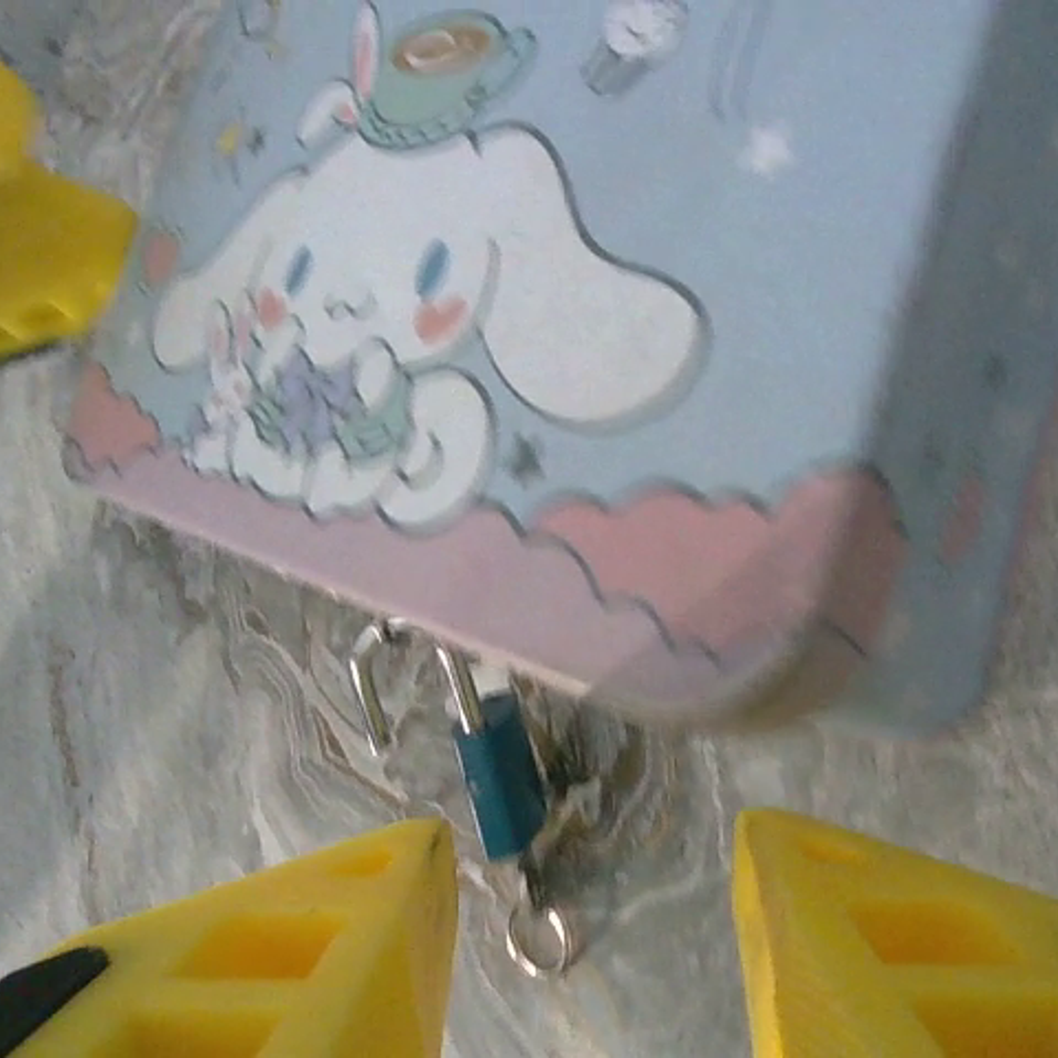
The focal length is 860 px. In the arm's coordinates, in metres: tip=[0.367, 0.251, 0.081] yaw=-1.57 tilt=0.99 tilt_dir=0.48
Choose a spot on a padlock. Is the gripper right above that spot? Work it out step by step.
Padlock: at (490, 783)
Going straight down, the gripper lands at: (813, 859)
Error right in the image ≈ -0.052 m
Error up in the image ≈ 0.013 m
Image right, in the arm's axes = (cos(yaw), sin(yaw)) = (cos(-1.57), sin(-1.57)) = (0.001, -1.000)
Image up, in the arm's axes = (-sin(yaw), cos(yaw)) = (1.000, 0.001)
Move = error right * image right + error up * image up = -0.052 * (0.001, -1.000) + 0.013 * (1.000, 0.001) = (0.013, 0.052) m
Goal = tip + move = (0.367, 0.251) + (0.013, 0.052) = (0.380, 0.303) m
Distance to move = sqrt(0.013^2 + 0.052^2) = 0.054 m
Lined up (within 0.02 m)? 0.054 >= 0.02, so no
